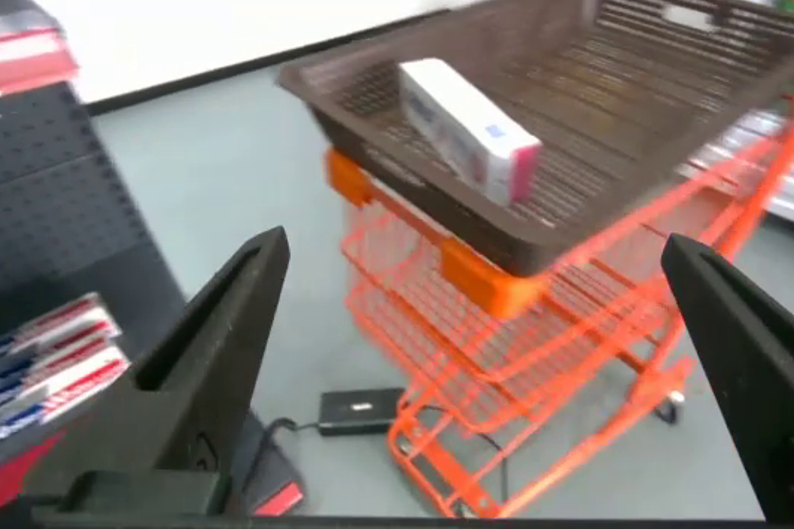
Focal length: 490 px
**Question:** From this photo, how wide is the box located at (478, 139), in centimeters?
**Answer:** Best guess: 7.2 cm.

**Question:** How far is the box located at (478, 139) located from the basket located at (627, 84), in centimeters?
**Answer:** 24.6 cm or so.

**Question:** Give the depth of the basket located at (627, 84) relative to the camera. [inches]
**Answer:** Looks like 21.7 in.

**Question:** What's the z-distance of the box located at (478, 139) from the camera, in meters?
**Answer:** It's about 0.414 m away.

